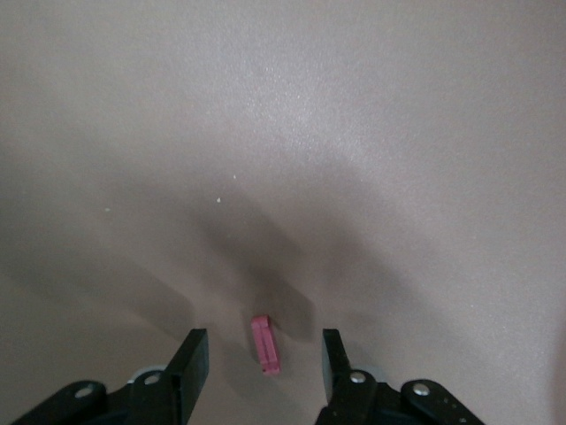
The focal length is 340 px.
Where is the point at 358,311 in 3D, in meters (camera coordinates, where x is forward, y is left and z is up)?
(0.163, -0.035, -0.045)

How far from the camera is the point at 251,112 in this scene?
0.492 feet

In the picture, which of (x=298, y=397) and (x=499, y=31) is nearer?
(x=499, y=31)

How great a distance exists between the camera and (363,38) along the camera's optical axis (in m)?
0.14

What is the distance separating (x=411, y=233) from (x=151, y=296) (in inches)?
4.94

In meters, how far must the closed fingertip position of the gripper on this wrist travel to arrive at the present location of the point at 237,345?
0.01

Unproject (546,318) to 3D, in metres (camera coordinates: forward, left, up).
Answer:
(0.163, -0.125, -0.049)

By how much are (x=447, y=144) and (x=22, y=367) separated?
0.23m

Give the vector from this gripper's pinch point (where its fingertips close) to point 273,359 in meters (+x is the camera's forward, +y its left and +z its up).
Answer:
(-0.003, -0.005, -0.005)

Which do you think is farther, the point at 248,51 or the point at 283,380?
the point at 283,380

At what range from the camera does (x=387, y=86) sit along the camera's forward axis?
0.15 metres

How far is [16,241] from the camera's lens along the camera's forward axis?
159mm

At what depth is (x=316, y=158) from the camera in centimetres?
15.3

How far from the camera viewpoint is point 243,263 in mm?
160

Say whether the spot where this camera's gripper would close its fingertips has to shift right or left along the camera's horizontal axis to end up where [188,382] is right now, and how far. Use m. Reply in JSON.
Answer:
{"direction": "left", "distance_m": 0.027}

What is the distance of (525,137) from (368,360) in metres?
0.12

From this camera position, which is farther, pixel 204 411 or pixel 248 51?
pixel 204 411

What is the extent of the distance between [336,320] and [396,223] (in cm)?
5.4

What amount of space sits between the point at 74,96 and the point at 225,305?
0.12m

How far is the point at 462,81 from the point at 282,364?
15.3 cm

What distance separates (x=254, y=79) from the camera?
0.15 meters

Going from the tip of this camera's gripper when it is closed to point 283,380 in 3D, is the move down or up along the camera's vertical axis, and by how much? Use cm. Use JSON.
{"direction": "down", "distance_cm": 1.9}

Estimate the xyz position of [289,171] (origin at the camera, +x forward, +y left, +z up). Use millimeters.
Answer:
(154, -2, 20)

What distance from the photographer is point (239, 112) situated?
0.492 ft

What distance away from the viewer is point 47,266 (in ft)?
0.53
